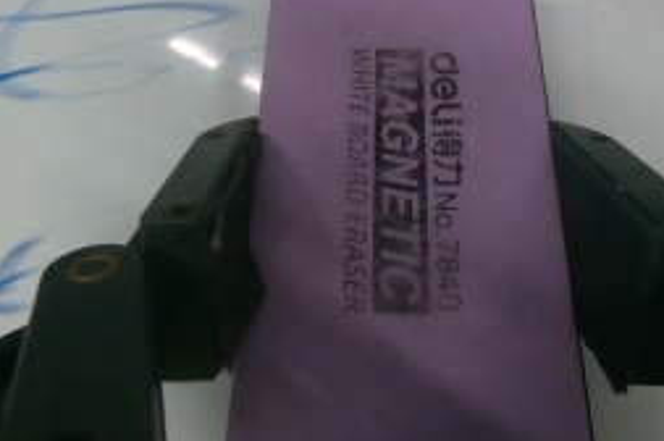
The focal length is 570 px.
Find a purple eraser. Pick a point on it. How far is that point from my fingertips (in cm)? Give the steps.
Where the fingertips would meet: at (387, 180), depth ≈ 11.2 cm
Purple eraser: at (410, 347), depth ≈ 7.7 cm
Forward = object depth - fingertip depth = 7.7 - 11.2 = -3.5 cm
Right of the fingertips ≈ 0.0 cm
Down from the fingertips ≈ 2.0 cm
Straight-line distance = √(forward² + right² + down²) = √((-3.5)² + 0.0² + 2.0²) = 4.0 cm
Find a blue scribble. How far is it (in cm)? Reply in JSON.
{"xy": [6, 77], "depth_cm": 13.9}
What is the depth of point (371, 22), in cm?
9.5
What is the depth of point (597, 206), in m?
0.075
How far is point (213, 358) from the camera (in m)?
0.073
